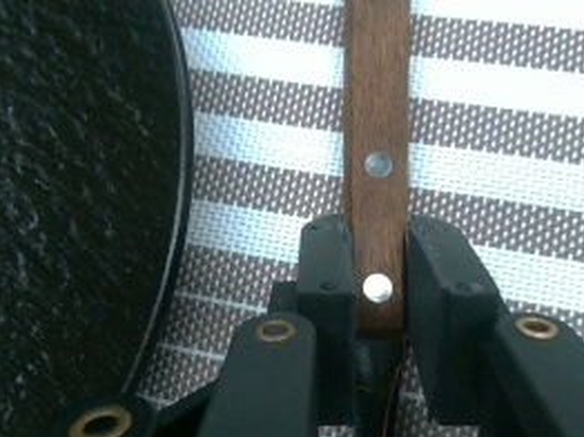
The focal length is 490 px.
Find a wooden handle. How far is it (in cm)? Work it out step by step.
Pixel: (373, 76)
Edges: (344, 167), (406, 167)
Apparent span = 406 - 344 = 62 px
Real span ≈ 1.2 cm
Distance from the camera = focal length * real span / apparent span = 490 * 1.2 / 62 = 9.5 cm
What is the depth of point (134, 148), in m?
0.102
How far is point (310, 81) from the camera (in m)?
0.122
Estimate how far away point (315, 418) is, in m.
0.062
